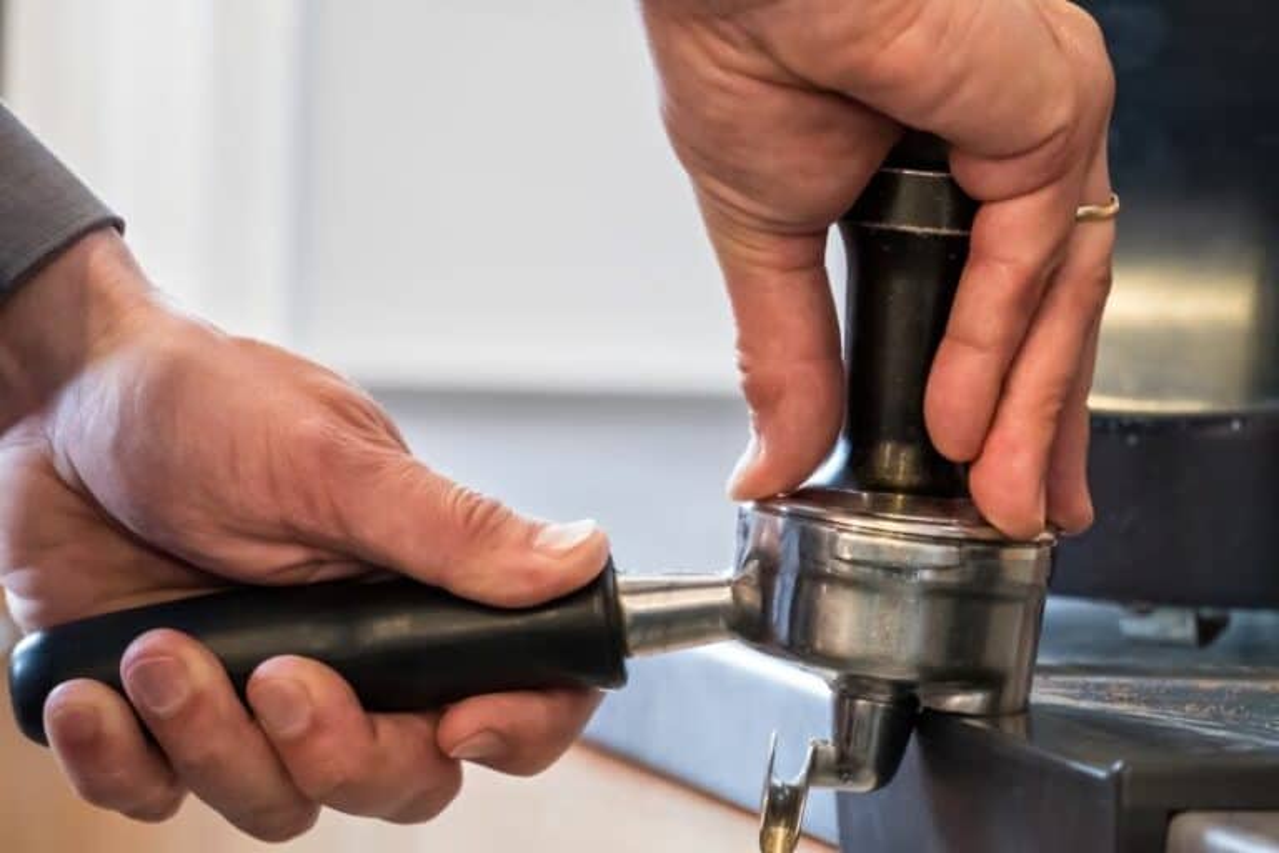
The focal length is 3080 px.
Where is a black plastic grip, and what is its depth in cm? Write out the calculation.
Position in the image: (353, 640)
Endpoints: (14, 650), (623, 635)
Size in pixels = √((623 − 14)² + (650 − 635)²) = 609 px
True size ≈ 12.3 cm
Distance = focal length × true size / size in pixels = 3080 × 12.3 / 609 = 62.2 cm
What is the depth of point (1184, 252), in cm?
78.4
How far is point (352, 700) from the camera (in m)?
0.629
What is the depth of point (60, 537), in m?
0.752
